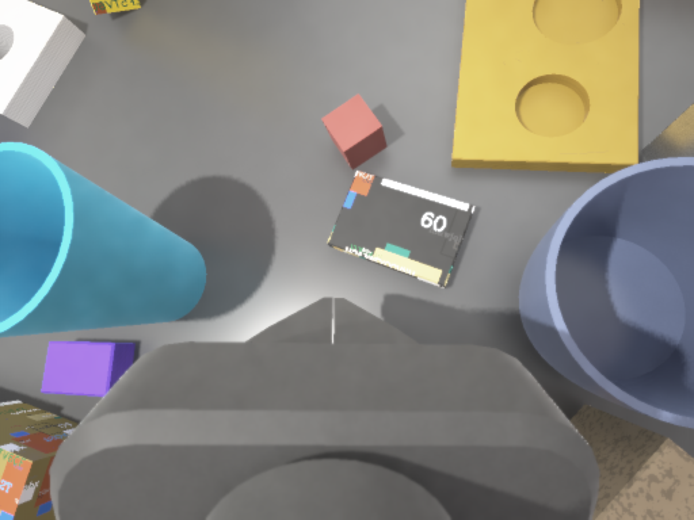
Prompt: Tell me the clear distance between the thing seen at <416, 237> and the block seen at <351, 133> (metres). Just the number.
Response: 0.005

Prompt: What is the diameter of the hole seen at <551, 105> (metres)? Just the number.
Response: 0.033

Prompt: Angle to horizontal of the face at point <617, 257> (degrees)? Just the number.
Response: 0

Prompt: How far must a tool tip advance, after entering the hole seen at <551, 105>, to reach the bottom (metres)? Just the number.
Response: 0.007

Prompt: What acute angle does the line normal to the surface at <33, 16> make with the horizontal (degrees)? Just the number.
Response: 90

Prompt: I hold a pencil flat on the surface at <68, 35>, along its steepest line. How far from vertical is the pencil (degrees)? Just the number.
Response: 0

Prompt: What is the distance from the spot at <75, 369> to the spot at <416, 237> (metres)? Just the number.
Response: 0.190

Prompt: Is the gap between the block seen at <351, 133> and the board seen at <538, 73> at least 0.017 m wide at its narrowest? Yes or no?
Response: yes

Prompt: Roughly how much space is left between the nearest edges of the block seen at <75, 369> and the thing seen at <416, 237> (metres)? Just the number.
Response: 0.122

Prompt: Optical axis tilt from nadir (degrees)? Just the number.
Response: 16

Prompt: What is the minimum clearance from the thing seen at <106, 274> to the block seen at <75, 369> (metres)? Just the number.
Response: 0.013

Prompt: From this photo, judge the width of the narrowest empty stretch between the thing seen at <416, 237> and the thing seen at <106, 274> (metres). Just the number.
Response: 0.071

